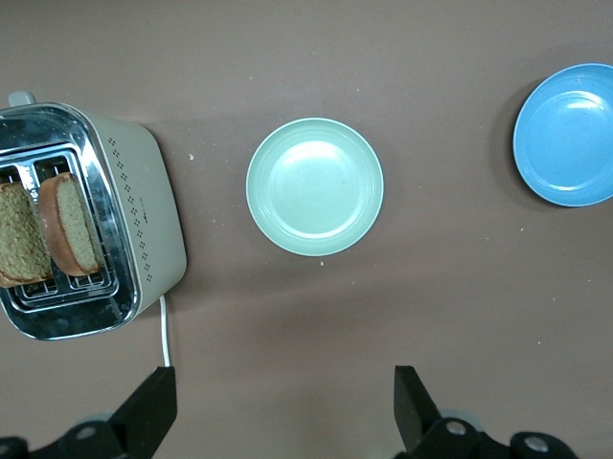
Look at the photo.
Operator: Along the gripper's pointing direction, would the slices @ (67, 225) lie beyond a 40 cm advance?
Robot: no
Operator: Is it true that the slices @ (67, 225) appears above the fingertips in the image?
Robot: Yes.
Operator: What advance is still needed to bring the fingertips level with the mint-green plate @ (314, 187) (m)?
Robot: 0.399 m in the pointing direction.
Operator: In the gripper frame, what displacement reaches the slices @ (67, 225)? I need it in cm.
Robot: The hand-frame displacement from the fingertips to the slices @ (67, 225) is 22.5 cm left, 5.3 cm up and 19.8 cm forward.
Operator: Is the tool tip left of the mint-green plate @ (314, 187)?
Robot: yes
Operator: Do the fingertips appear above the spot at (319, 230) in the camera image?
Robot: No.
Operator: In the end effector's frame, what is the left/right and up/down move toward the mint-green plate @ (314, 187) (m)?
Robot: Move the gripper 0.017 m right and 0.096 m up.
